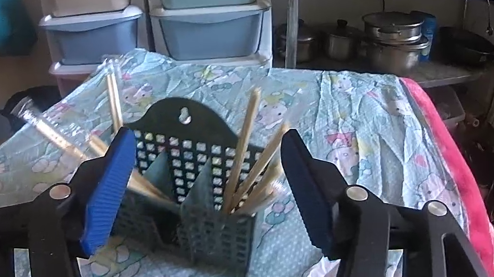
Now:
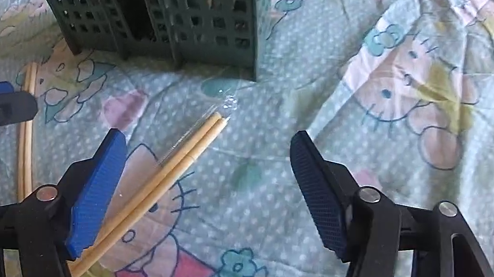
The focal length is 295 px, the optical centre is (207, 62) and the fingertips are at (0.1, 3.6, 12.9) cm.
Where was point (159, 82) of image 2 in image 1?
[180, 274]
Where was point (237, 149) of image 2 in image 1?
out of view
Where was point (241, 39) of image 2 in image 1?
[241, 254]
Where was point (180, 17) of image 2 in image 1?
[199, 237]
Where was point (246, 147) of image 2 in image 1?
out of view
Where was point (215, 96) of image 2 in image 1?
out of view
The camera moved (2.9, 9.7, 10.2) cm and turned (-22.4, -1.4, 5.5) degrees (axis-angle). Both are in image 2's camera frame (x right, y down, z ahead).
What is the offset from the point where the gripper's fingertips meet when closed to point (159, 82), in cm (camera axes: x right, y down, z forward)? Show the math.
Match in image 1: (180, 274)
Lens distortion: too large to triangulate
Estimated depth ≈ 20.8 cm
Right of the camera = (x - centre x) · depth / focal length = (159 - 207) · 20.8 / 295 = -3.4 cm
Down from the camera = (y - centre y) · depth / focal length = (82 - 62) · 20.8 / 295 = 1.4 cm
Offset = (right, down, depth) - fingertips = (-3.4, 1.4, 20.8) - (0.1, 3.6, 12.9) = (-3.5, -2.2, 7.9) cm
If I closed now, would that point be between the fingertips? no
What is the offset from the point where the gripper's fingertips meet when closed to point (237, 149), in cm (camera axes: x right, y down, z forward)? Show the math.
Match in image 1: out of view, so can't triangulate
Estimated depth ≈ 16.2 cm
Right of the camera ≈ 1.7 cm
Down from the camera ≈ 5.0 cm
Offset = (right, down, depth) - fingertips = (1.7, 5.0, 16.2) - (0.1, 3.6, 12.9) = (1.6, 1.4, 3.3) cm
If I closed now, would that point be between the fingertips? no
